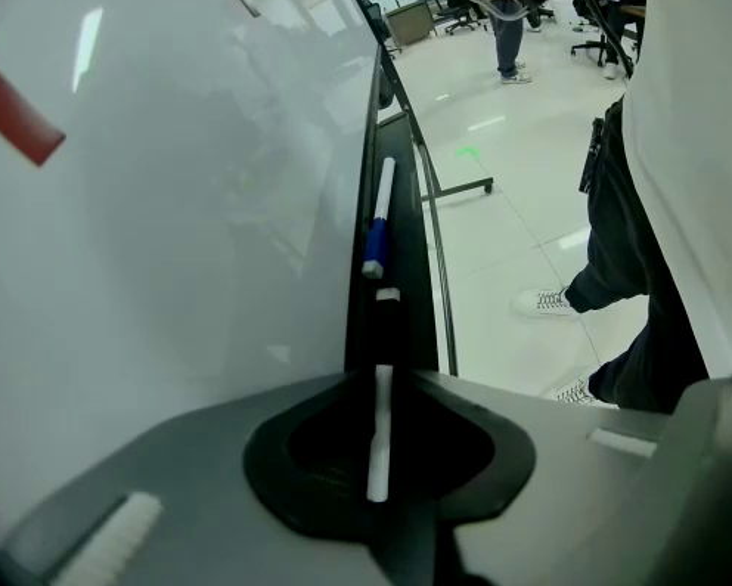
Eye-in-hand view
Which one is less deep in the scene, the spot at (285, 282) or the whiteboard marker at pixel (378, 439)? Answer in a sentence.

When the spot at (285, 282) and the whiteboard marker at pixel (378, 439) are compared by distance to the camera, the closer is the spot at (285, 282).

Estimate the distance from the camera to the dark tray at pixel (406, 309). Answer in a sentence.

The distance between the camera and the dark tray at pixel (406, 309) comes out to 0.131 m.

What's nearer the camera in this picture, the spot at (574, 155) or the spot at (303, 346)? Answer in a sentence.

Depth-wise, of the spot at (574, 155) and the spot at (303, 346), the nearer is the spot at (303, 346).

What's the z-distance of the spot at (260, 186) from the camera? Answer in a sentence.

The range from the camera to the spot at (260, 186) is 0.081 m.

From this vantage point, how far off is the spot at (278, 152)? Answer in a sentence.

In camera coordinates, the spot at (278, 152) has a depth of 0.090 m.

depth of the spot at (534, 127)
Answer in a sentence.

In this image, the depth of the spot at (534, 127) is roughly 1.041 m.

